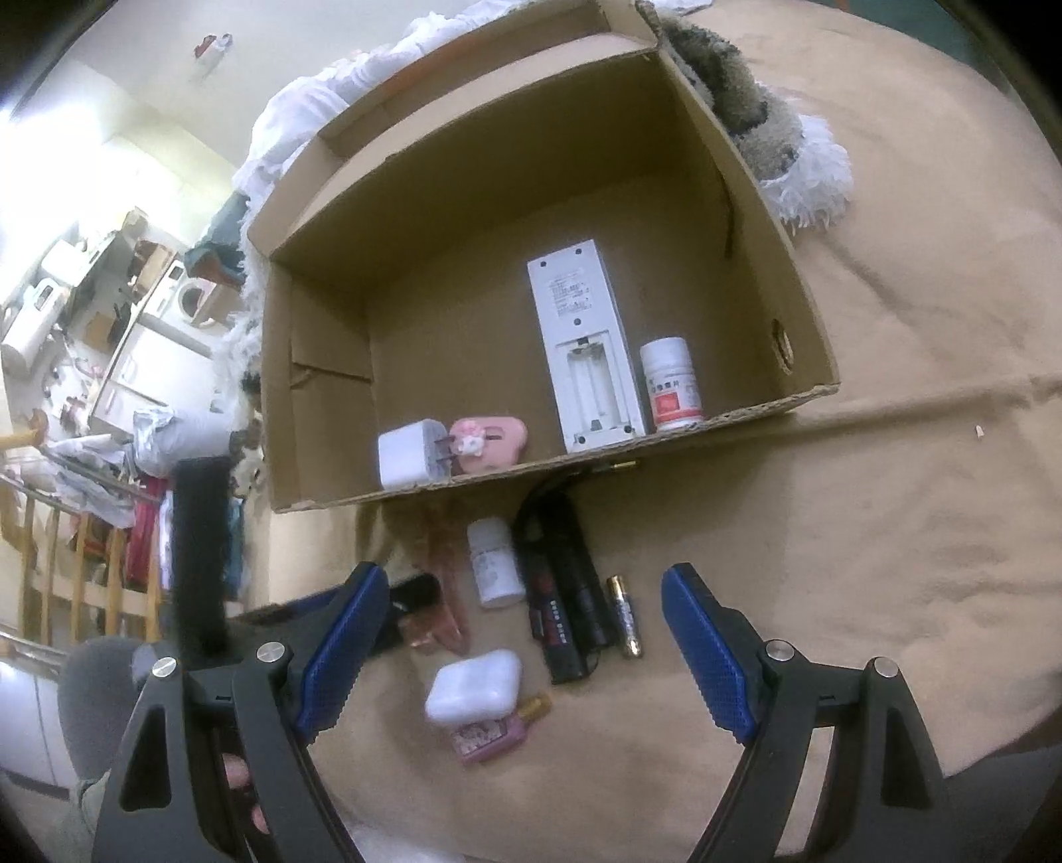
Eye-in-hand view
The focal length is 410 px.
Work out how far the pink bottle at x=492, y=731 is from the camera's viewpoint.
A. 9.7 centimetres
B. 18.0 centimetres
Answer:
B
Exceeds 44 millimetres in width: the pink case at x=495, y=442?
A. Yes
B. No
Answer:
B
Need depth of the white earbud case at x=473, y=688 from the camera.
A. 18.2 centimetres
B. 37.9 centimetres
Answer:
A
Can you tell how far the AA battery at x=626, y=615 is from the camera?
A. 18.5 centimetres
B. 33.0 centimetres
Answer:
A
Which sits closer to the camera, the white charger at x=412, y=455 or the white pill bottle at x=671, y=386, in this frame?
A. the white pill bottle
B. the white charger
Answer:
A
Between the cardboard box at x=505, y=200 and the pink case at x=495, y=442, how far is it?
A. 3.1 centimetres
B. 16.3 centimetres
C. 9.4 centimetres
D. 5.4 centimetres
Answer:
B
